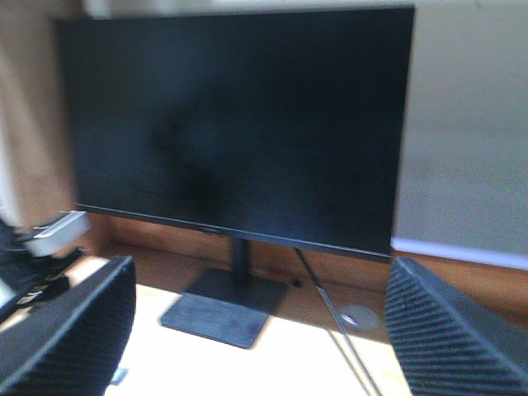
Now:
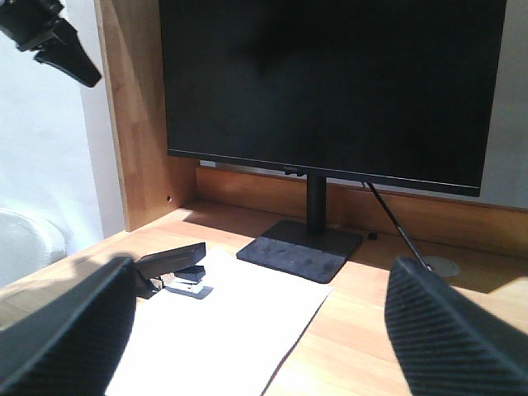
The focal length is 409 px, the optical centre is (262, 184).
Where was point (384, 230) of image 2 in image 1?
[307, 275]
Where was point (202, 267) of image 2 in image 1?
hidden
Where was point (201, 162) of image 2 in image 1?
hidden
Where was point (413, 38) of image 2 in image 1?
[324, 111]
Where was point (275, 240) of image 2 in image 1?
[200, 296]
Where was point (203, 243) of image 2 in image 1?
hidden
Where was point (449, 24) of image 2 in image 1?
[357, 101]
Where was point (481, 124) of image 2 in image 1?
[389, 196]
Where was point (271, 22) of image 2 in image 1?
[183, 83]
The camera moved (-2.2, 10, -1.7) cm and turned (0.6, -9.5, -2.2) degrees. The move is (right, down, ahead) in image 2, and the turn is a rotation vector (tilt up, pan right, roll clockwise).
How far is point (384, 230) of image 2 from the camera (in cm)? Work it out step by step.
Same point in image 1: (307, 275)
Lens distortion: small
Without the rotation = (307, 275) rotated by (-0.6, 9.5, 2.2) degrees = (374, 286)
Shift in y = 286 - 230 = 56 px
Pixels from centre = 286 - 184 = 102 px
Depth = (focal length * move down - pixels from centre * move ahead) / shift = (409 * 10 - 102 * (-1.7)) / 56 = (4090 - (-173.4)) / 56 = 4263.4 / 56 = 76.1 cm
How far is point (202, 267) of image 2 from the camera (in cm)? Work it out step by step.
Same point in image 1: hidden, so can't triangulate
Depth by eye ≈ 57.7 cm
